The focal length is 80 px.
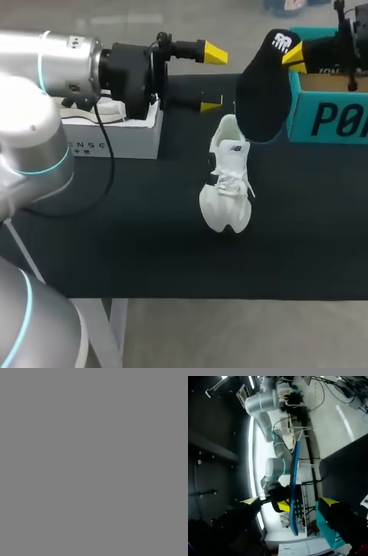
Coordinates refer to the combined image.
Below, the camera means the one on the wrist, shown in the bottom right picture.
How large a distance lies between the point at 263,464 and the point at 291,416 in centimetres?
231.6

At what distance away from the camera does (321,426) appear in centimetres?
190.3

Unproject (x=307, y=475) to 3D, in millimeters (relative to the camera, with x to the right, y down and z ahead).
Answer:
(1145, 391, 2994)

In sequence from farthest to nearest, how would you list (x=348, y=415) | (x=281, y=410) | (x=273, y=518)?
(x=273, y=518), (x=281, y=410), (x=348, y=415)

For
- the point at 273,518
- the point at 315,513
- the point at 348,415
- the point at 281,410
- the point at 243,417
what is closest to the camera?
the point at 348,415

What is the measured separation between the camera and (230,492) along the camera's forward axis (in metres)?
2.541

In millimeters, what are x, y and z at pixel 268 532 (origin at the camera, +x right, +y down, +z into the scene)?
(-613, 3156, 2948)

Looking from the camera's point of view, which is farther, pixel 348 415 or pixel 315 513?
pixel 315 513

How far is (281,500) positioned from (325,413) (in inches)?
86.55

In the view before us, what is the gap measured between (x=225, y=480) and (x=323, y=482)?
2.880m

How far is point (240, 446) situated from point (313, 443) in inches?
117.09

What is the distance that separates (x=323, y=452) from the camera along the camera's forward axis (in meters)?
2.059

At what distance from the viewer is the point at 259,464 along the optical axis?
3.287 m

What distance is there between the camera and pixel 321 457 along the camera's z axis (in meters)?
2.286

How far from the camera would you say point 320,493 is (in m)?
2.593

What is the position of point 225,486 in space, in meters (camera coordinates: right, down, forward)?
(-1.852, 0.678, 2.346)

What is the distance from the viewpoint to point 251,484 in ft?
9.061

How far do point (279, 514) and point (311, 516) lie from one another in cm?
135.9

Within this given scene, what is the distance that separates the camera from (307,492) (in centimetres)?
292.9

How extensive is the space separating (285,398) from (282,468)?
155.80 inches

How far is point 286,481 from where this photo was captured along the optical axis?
301.8 centimetres

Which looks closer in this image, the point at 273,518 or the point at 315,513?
the point at 315,513

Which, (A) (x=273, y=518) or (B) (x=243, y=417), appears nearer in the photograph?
(A) (x=273, y=518)
